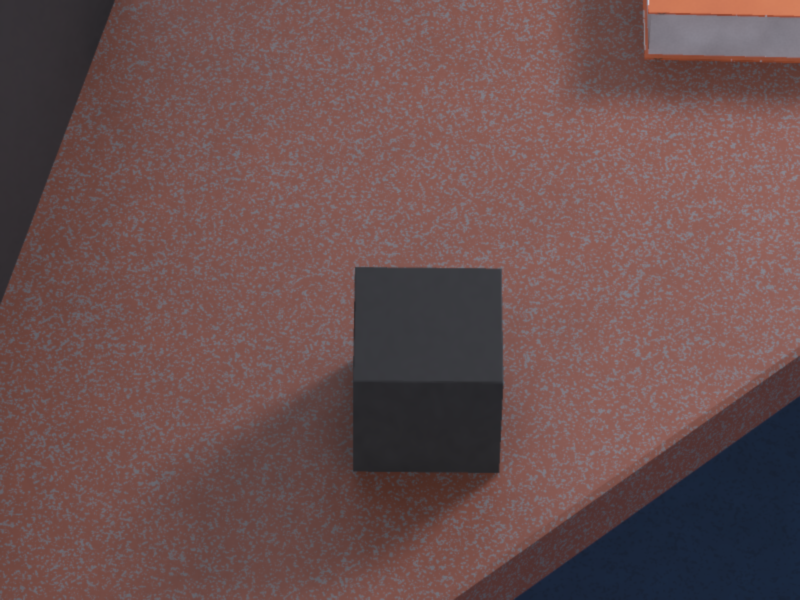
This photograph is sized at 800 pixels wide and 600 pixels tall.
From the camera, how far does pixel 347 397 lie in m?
1.33

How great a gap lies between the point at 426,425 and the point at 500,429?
0.084 ft

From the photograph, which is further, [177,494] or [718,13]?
[718,13]

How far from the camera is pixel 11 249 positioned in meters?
1.36

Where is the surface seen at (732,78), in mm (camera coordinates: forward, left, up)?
(1436, -127, 84)

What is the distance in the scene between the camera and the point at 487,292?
4.267ft

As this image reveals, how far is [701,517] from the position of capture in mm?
2406

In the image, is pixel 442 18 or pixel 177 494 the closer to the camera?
pixel 177 494

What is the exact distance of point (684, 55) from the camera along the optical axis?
1442mm

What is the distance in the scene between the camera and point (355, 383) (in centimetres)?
127.6

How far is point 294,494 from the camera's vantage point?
130.8 cm

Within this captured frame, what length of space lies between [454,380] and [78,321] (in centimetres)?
15.8

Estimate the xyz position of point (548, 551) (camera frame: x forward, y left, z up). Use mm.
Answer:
(1310, -52, -87)

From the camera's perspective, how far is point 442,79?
1.43m

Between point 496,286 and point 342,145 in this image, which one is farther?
point 342,145

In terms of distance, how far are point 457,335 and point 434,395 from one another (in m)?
0.02

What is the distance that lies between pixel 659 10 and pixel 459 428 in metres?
0.21

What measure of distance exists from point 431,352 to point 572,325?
91mm

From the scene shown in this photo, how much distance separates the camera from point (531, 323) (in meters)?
1.36

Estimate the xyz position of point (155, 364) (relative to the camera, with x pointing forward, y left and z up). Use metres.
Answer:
(1.344, 0.087, -0.023)

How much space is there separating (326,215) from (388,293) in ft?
0.32
